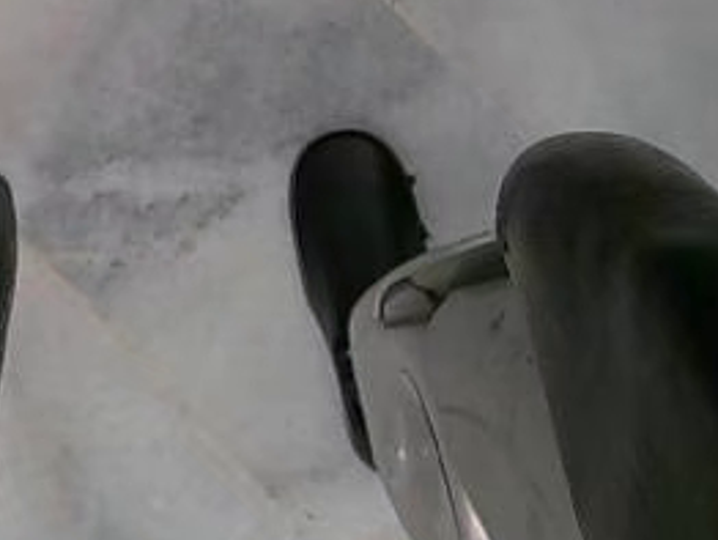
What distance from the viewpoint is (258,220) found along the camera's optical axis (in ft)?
2.084

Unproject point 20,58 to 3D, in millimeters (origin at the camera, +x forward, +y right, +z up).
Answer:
(609, -193, 119)

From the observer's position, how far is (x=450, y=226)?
644 millimetres

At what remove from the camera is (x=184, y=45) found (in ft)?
2.013

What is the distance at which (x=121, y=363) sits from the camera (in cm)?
64.7

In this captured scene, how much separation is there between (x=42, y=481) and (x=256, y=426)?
0.434ft

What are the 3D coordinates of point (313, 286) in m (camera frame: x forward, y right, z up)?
(0.633, -0.027, -0.009)

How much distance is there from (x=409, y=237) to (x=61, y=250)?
199 mm

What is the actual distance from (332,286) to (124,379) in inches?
5.37

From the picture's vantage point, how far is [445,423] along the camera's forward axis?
1.048 ft

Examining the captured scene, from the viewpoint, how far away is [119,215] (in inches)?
24.80

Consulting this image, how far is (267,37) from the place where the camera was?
61.6 centimetres

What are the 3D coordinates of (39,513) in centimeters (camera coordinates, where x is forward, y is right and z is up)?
(66.3, -19.0, -14.6)

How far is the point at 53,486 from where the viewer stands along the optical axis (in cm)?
66.0

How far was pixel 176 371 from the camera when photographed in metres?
0.649

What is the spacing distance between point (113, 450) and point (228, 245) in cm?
14.0
